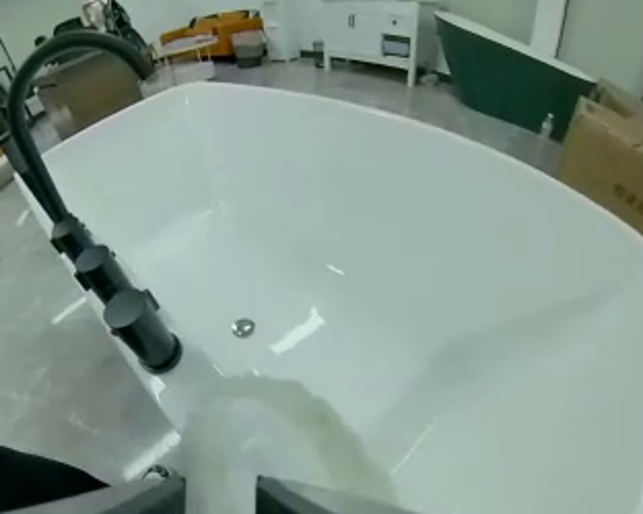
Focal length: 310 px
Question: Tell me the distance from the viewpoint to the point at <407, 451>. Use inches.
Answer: 24.3 in

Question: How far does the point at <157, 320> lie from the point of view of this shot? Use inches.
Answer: 9.4 in

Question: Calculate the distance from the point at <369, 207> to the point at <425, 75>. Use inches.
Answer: 112.7 in

